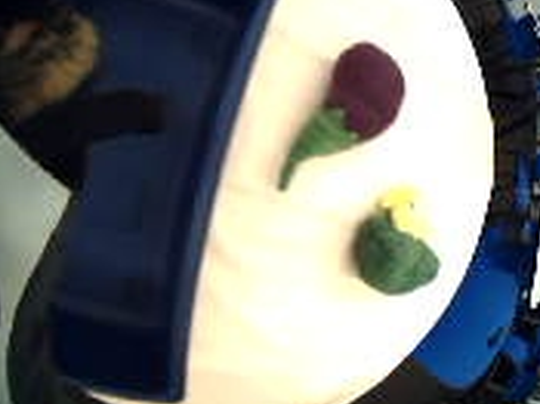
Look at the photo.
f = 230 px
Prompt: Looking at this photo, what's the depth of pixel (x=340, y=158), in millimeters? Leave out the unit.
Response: 282

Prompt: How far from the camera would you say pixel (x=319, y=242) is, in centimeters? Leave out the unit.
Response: 28.9

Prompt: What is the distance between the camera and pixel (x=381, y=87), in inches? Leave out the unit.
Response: 8.5

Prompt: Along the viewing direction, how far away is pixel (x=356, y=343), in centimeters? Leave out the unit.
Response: 32.5

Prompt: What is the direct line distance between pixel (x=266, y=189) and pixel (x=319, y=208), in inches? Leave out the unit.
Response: 2.8

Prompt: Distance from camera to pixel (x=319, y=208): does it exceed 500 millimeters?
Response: No

